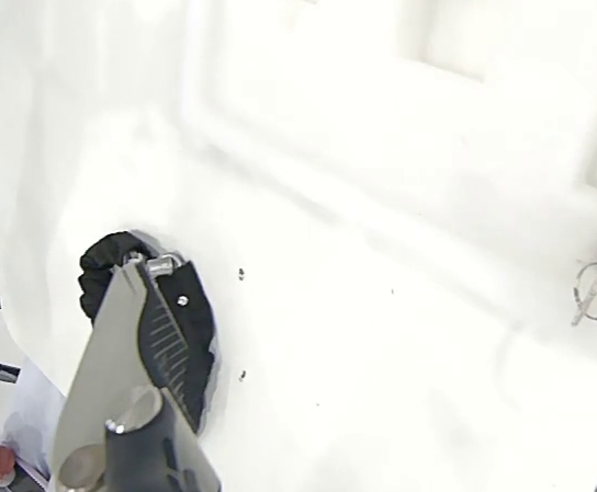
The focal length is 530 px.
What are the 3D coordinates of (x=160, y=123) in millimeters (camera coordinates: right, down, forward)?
(-102, -92, 425)

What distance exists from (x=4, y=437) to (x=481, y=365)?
39.48 inches

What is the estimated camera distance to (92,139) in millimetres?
508

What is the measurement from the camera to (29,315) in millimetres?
717

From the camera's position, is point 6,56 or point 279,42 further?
point 6,56

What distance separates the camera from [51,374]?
70.5 cm

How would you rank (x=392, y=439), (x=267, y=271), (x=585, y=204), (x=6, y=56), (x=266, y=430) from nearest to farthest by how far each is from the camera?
(x=585, y=204) < (x=392, y=439) < (x=267, y=271) < (x=266, y=430) < (x=6, y=56)

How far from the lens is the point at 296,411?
14.83 inches

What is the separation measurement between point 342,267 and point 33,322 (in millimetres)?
527

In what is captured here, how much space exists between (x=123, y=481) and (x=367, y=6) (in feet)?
0.683

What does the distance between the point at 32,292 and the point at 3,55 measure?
26.5 cm

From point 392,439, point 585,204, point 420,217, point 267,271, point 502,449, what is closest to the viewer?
point 585,204

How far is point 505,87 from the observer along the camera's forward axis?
18.8 cm

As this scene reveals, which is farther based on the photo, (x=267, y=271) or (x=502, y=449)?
(x=267, y=271)

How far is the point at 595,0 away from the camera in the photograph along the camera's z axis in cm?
15.8

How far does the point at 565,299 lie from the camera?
0.182 meters

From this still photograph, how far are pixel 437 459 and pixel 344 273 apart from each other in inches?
4.77

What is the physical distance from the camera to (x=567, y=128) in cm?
17.3

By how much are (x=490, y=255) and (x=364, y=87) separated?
0.096 metres

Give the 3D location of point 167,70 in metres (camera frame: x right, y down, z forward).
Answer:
(-0.093, -0.126, 0.404)

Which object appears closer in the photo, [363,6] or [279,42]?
[363,6]

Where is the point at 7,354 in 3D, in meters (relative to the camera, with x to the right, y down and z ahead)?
(-1.515, 0.574, 3.160)

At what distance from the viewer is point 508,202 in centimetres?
19.4
